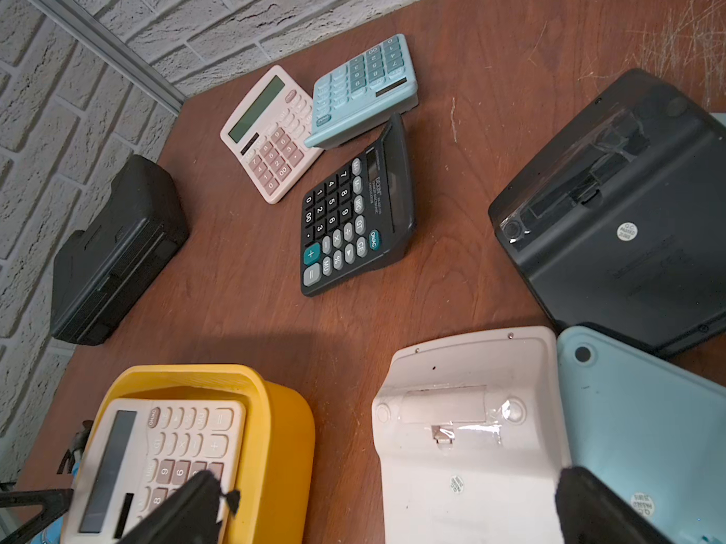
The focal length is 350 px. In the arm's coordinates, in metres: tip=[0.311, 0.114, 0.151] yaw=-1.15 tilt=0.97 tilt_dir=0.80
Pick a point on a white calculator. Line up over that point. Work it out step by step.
White calculator: at (466, 470)
Going straight down, the gripper lands at: (493, 473)
Error right in the image ~ -0.015 m
Error up in the image ~ 0.001 m
Image right, in the arm's axes = (cos(yaw), sin(yaw)) = (cos(-1.15), sin(-1.15)) = (0.408, -0.913)
Image up, in the arm's axes = (-sin(yaw), cos(yaw)) = (0.913, 0.408)
Move = error right * image right + error up * image up = -0.015 * (0.408, -0.913) + 0.001 * (0.913, 0.408) = (-0.005, 0.014) m
Goal = tip + move = (0.311, 0.114) + (-0.005, 0.014) = (0.306, 0.128) m
Distance to move = sqrt((-0.005)**2 + 0.014**2) = 0.015 m
Lined up to begin with (within 0.02 m)? 0.015 < 0.02, so yes
